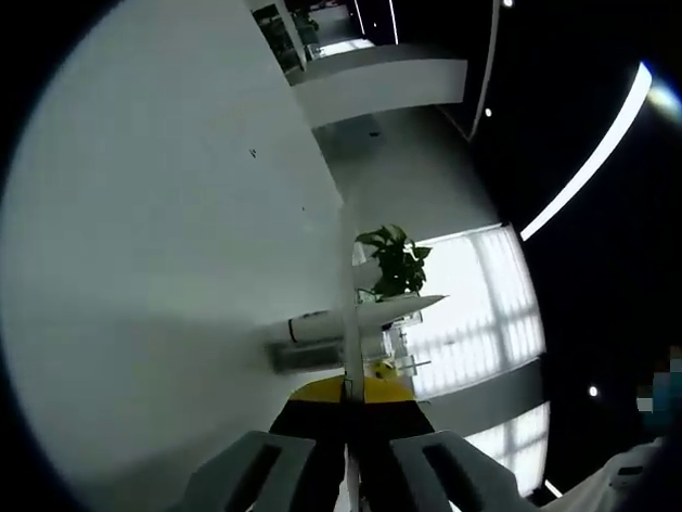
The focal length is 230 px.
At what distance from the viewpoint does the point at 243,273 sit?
0.721ft

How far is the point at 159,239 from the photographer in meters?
0.122

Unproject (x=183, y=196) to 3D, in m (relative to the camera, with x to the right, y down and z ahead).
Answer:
(-0.130, -0.051, 0.153)

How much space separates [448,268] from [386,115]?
8.392 ft

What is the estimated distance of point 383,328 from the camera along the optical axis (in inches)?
9.29

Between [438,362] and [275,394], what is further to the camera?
[438,362]

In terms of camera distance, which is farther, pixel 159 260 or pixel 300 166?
pixel 300 166

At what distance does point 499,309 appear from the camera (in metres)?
2.129

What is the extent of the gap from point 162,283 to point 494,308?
111.14 inches

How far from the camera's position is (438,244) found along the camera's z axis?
251.3cm

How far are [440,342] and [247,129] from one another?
2.511 metres

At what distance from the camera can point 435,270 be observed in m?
2.434

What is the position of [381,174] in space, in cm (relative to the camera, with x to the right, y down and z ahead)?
(51.5, -107.8, 284.2)

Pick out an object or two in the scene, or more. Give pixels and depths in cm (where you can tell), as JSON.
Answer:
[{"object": "white bottle", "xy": [361, 316]}, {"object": "leafy plant", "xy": [396, 260], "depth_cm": 99.5}]

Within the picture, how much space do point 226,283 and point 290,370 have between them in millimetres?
109

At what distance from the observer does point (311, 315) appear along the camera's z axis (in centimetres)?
21.3

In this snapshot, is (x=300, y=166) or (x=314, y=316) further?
(x=300, y=166)

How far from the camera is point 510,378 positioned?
183.9 centimetres
